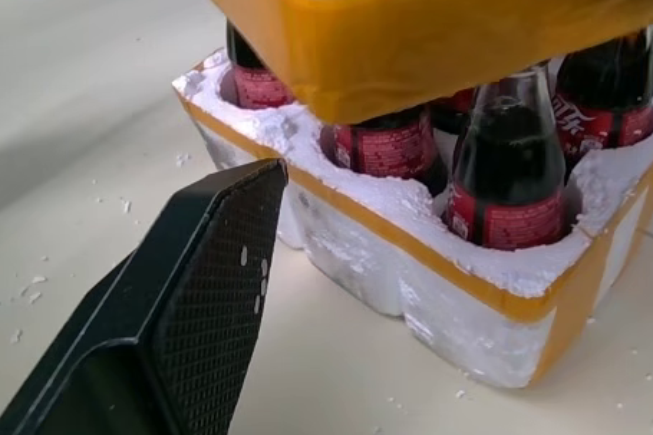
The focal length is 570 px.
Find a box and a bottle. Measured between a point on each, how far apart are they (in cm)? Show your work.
Box: at (501, 315), depth ≈ 22.3 cm
Bottle: at (504, 204), depth ≈ 22.2 cm
Gap in the image plane ≈ 4.4 cm
Depth gap = 22.3 − 22.2 = 0.1 cm
Total distance = √(gap in the image plane² + depth gap²) = √(4.4² + 0.1²) = 4.4 cm
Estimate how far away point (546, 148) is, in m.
0.22
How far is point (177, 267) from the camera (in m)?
0.07
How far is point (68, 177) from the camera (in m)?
0.43
